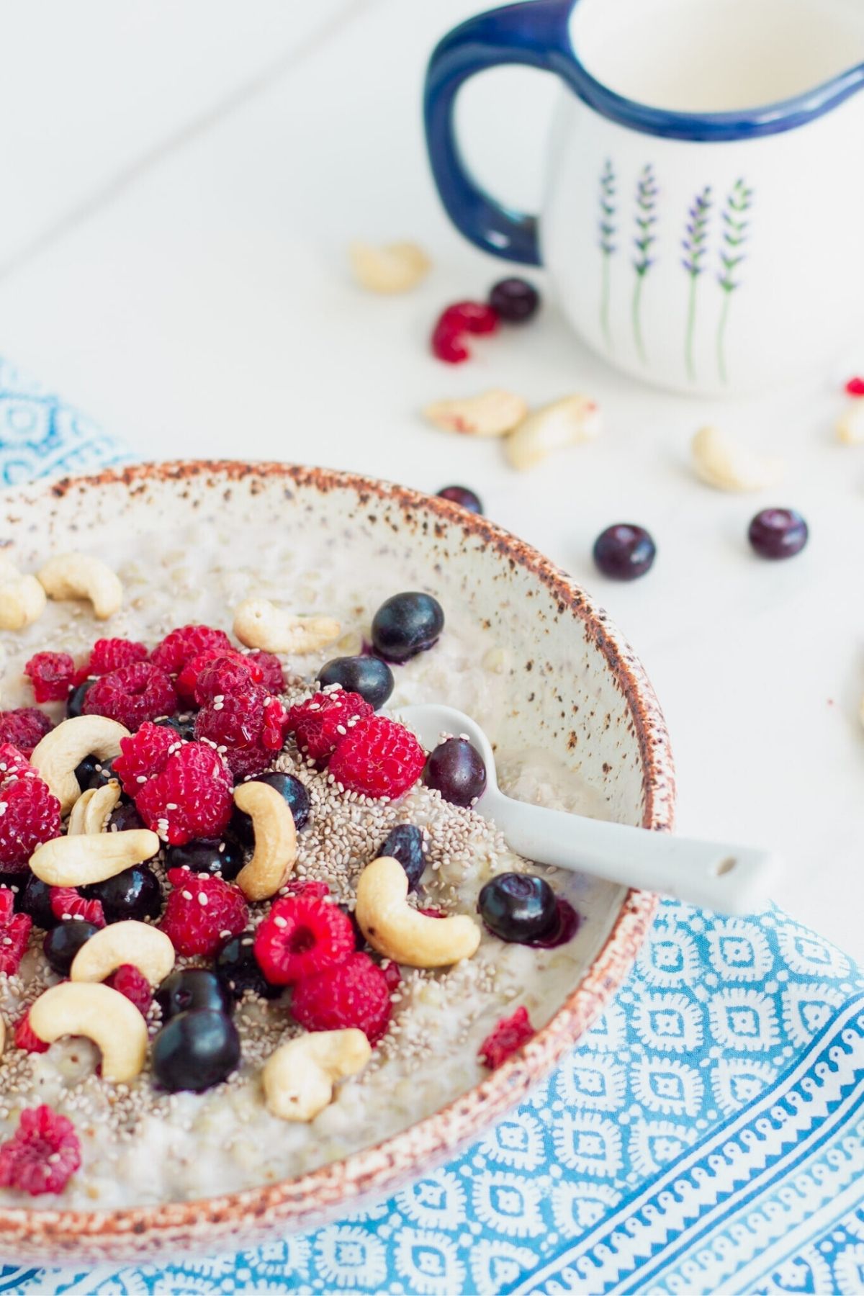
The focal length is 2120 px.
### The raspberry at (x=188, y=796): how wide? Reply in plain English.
I'd put it at 0.021 metres.

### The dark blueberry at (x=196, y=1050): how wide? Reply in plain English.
I'd put it at 0.018 metres.

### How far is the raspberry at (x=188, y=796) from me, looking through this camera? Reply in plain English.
Approximately 0.441 metres.

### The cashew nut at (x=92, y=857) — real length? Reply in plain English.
Roughly 0.027 metres.

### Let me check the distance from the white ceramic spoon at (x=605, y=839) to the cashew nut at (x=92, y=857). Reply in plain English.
Looks like 0.105 metres.

